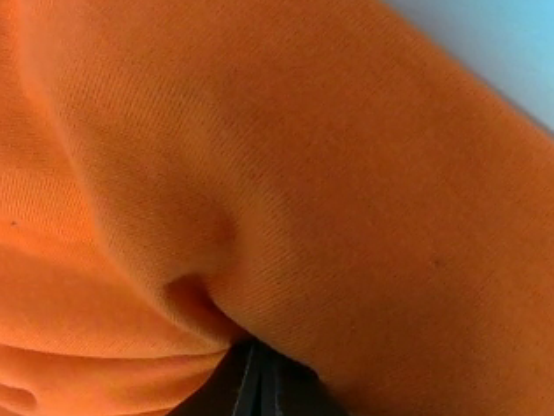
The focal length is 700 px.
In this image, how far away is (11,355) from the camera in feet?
0.521

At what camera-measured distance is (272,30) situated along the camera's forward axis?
10.3 centimetres

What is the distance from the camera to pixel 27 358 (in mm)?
157

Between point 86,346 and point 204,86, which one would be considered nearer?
point 204,86

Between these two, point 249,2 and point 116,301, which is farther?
point 116,301

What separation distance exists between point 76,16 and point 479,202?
2.71 inches

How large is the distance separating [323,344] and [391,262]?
0.064 feet

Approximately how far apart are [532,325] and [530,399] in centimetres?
1.5

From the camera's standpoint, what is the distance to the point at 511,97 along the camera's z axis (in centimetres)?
10.1

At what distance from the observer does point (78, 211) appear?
0.134m

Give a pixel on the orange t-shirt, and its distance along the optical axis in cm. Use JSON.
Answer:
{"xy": [169, 120], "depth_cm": 11.0}

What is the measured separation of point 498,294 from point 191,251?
51 millimetres

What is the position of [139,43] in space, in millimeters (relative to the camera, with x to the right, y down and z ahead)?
(-21, -25, 108)

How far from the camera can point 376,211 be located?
0.108 metres

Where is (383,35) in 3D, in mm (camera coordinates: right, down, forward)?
(15, -24, 99)

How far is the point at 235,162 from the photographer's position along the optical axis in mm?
110

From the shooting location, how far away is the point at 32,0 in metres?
0.116
